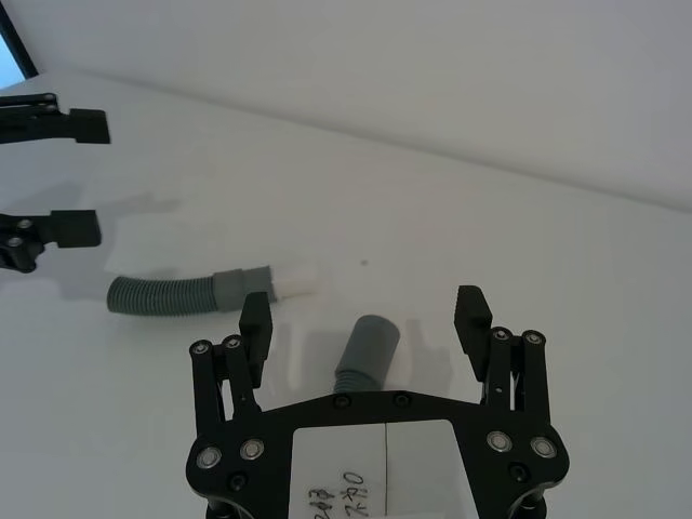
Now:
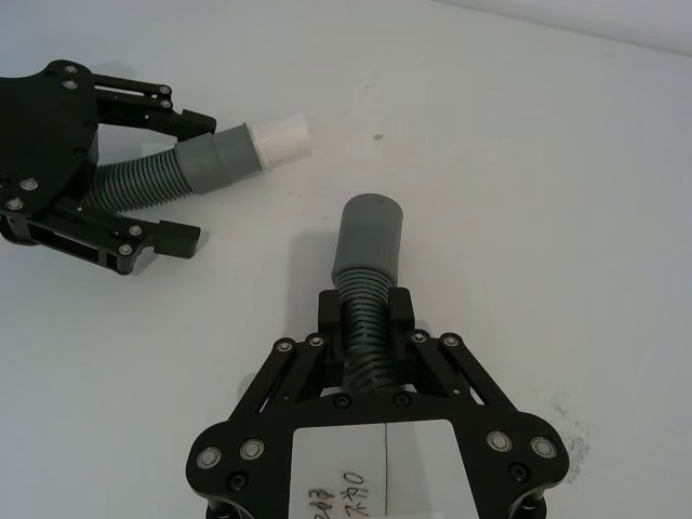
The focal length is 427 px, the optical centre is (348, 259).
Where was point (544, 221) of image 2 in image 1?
hidden
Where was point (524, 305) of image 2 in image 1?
hidden
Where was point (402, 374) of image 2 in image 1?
hidden
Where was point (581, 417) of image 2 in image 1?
hidden
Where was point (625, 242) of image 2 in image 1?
hidden
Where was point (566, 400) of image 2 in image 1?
hidden
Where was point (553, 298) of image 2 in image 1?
hidden
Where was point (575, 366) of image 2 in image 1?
hidden
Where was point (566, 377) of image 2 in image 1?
hidden
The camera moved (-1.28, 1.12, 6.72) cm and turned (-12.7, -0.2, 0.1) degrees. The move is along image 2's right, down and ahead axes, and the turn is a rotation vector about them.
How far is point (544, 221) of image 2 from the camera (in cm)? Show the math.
In image 1: hidden, so can't triangulate
Depth ≈ 18.5 cm
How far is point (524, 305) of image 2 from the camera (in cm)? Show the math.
In image 1: hidden, so can't triangulate
Depth ≈ 16.7 cm
